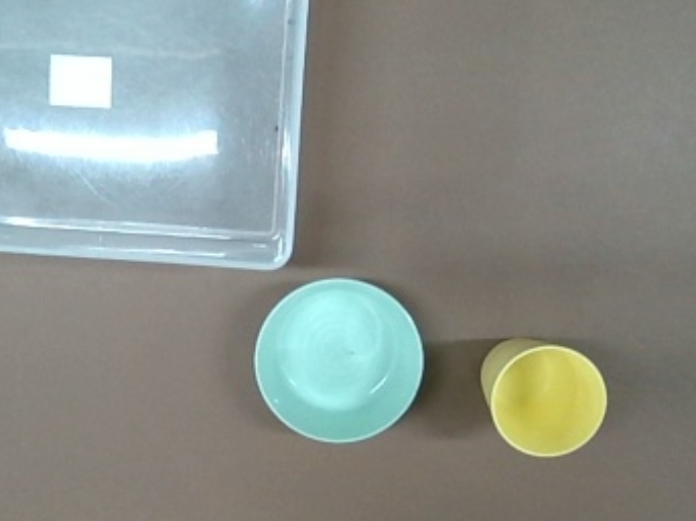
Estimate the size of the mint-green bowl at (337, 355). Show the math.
Physical size ≈ 12.4 cm
Opposite edges: (256, 361), (423, 361)
Size in the image = 423 - 256 = 167 px
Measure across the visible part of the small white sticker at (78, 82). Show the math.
Physical size ≈ 4.5 cm
Opposite edges: (49, 82), (110, 82)
Size in the image = 110 - 49 = 61 px
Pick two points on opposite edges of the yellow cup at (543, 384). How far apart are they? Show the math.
Physical size ≈ 7.7 cm
Opposite edges: (543, 343), (543, 455)
Size in the image = 455 - 343 = 112 px
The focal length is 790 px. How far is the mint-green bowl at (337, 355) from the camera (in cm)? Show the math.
Depth = focal length × physical size / size in the image = 790 × 12.4 / 167 = 58.7 cm
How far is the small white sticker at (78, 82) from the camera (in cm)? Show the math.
Depth = focal length × physical size / size in the image = 790 × 4.5 / 61 = 58.3 cm
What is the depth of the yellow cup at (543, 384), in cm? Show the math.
Depth = focal length × physical size / size in the image = 790 × 7.7 / 112 = 54.3 cm
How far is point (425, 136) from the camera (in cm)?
57.5
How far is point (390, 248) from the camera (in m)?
0.590
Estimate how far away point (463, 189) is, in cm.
58.1
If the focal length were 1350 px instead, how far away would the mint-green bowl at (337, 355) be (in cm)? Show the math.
Depth = focal length × physical size / size in the image = 1350 × 12.4 / 167 = 100.2 cm
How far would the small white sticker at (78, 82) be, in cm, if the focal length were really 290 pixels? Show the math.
Depth = focal length × physical size / size in the image = 290 × 4.5 / 61 = 21.4 cm
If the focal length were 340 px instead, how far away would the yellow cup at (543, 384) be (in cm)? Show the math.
Depth = focal length × physical size / size in the image = 340 × 7.7 / 112 = 23.4 cm
